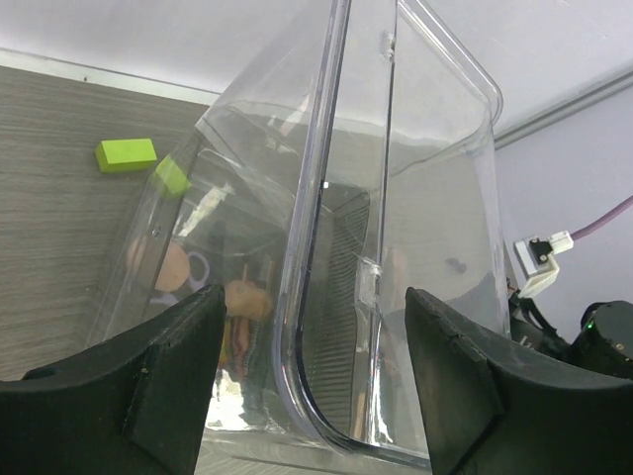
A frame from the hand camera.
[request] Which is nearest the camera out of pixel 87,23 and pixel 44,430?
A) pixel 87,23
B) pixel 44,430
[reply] B) pixel 44,430
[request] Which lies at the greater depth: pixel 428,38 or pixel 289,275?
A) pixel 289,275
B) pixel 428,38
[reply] B) pixel 428,38
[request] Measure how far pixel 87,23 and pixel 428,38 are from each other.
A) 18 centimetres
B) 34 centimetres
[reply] B) 34 centimetres
